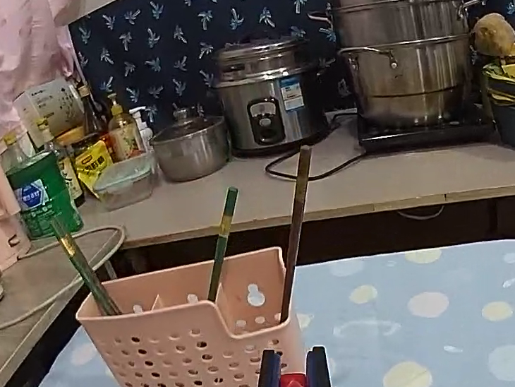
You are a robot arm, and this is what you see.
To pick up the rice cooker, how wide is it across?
approximately 0.223 m
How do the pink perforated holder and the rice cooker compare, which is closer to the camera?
the pink perforated holder
